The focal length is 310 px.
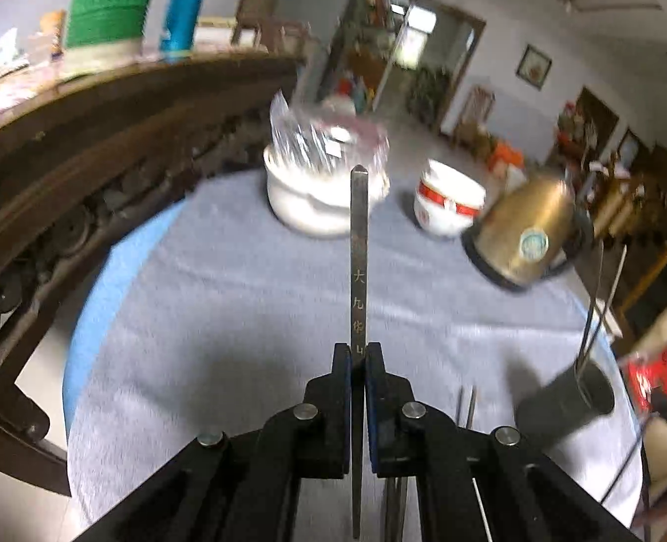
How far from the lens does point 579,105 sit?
3056mm

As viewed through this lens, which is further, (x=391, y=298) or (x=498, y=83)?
(x=498, y=83)

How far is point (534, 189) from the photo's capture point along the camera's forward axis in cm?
38.5

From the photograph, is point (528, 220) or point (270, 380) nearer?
point (270, 380)

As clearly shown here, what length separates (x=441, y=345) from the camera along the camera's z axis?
1.108ft

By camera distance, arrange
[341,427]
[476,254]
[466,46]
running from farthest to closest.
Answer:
[466,46] → [476,254] → [341,427]

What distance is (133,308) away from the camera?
0.843 ft

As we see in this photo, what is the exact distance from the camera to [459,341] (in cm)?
35.0

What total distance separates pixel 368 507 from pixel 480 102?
15.587ft

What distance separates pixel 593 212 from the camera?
7.270ft

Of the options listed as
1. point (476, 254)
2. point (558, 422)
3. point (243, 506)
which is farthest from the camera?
point (476, 254)

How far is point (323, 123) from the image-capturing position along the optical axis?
33.4 cm

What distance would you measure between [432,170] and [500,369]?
319mm

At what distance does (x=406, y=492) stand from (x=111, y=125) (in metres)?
0.45

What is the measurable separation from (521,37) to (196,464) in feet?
16.65

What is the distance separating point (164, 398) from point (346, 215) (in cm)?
29.4

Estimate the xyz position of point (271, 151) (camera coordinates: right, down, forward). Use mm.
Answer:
(-83, -157, 376)

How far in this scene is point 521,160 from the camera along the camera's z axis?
348.5cm

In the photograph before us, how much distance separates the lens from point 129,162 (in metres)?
0.29

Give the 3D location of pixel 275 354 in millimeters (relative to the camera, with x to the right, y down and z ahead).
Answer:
(-55, 78, 276)

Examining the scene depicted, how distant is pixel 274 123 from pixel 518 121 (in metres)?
4.78

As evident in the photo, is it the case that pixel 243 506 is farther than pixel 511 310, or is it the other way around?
pixel 511 310

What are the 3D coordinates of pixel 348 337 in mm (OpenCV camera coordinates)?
(15, 70, 313)
